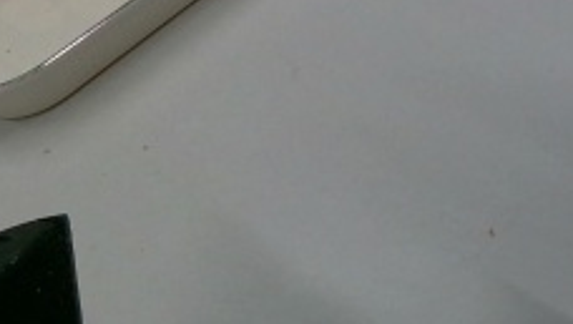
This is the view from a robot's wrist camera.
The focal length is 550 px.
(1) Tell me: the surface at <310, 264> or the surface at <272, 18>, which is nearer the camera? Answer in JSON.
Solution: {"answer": "surface at <310, 264>"}
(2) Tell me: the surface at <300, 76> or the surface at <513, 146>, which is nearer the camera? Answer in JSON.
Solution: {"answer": "surface at <513, 146>"}
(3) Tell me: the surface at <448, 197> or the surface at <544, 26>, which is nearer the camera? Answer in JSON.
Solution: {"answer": "surface at <448, 197>"}
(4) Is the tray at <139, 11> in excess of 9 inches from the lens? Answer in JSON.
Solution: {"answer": false}
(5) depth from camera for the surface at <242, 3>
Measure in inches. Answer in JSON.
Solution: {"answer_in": 7.7}
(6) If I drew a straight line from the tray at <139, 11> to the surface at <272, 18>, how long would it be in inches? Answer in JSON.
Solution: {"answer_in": 1.7}
